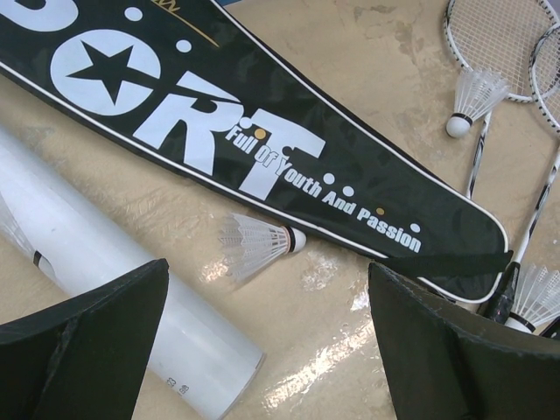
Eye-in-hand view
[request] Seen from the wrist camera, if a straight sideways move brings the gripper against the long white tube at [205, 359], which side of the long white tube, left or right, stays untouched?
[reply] left
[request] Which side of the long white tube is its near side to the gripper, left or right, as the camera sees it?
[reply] right
